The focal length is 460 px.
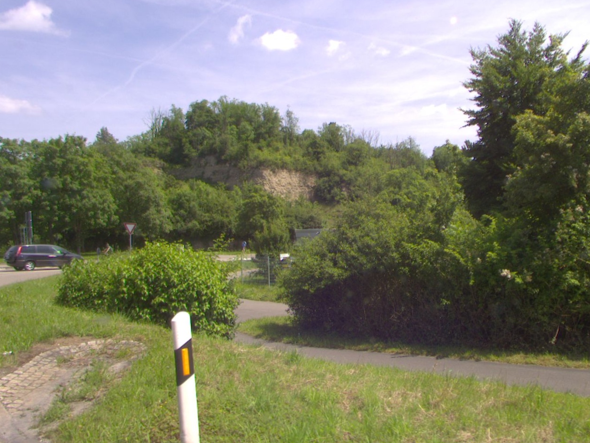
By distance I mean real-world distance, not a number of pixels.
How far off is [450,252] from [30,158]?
179 feet

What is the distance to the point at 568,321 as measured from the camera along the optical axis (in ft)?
33.0

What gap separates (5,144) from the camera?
51.6 meters

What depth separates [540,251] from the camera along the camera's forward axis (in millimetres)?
10684

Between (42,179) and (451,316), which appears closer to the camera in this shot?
(451,316)

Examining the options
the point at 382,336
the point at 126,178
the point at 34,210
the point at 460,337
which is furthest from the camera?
the point at 126,178

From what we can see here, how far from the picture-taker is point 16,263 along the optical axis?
105 ft

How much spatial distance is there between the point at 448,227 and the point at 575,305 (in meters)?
3.91

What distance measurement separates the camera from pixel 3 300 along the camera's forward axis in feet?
37.4

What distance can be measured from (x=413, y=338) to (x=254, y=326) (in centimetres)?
742

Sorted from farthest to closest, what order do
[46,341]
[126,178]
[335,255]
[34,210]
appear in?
[126,178] → [34,210] → [335,255] → [46,341]

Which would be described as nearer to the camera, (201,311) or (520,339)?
(201,311)

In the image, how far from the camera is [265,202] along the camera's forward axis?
2660 inches

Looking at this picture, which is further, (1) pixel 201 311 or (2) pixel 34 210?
(2) pixel 34 210

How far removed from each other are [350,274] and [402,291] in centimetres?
163

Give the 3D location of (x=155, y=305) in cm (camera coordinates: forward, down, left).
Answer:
(890, 154, 263)

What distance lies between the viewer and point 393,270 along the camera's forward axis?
43.3 feet

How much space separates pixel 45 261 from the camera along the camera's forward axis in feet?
110

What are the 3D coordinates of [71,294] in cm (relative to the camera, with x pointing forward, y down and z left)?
(1284, 192, 595)

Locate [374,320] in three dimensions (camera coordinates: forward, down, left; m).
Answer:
(14.30, 3.04, -2.54)

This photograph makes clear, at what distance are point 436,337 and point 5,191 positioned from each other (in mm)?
49783

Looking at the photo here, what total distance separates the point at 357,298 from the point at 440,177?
4.37m

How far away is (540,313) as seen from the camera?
10.3 meters
